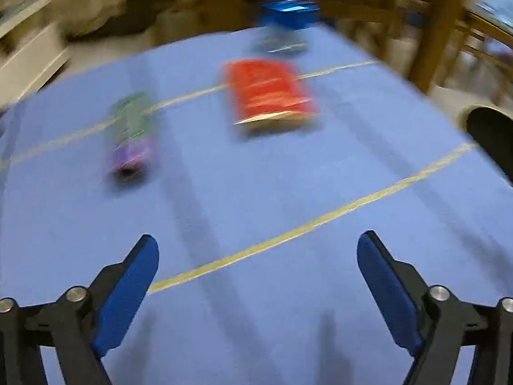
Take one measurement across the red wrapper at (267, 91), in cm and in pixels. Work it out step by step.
Physical size ≈ 6.2 cm
Opposite edges: (232, 96), (303, 87)
Size in the image = √((303 - 232)² + (96 - 87)²) = 72 px
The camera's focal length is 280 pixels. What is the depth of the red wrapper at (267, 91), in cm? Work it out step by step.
Depth = focal length × physical size / size in the image = 280 × 6.2 / 72 = 24.1 cm
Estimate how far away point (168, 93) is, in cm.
24.6
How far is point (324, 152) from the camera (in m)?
0.202
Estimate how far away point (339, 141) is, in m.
0.210
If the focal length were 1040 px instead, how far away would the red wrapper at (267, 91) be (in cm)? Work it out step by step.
Depth = focal length × physical size / size in the image = 1040 × 6.2 / 72 = 89.6 cm
